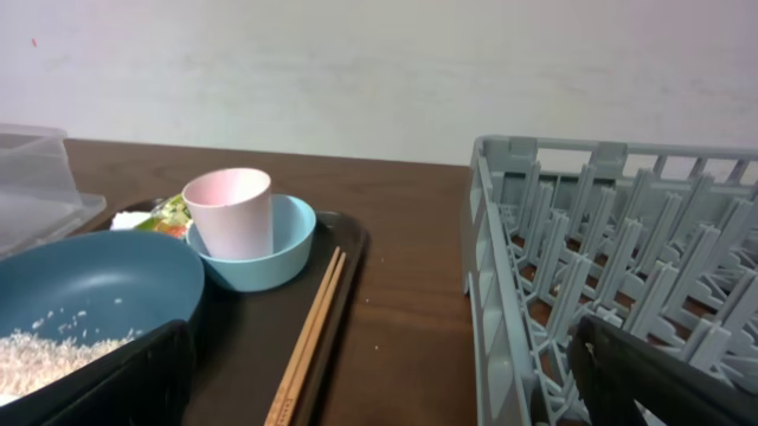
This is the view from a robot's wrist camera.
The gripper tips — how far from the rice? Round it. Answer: 13 inches
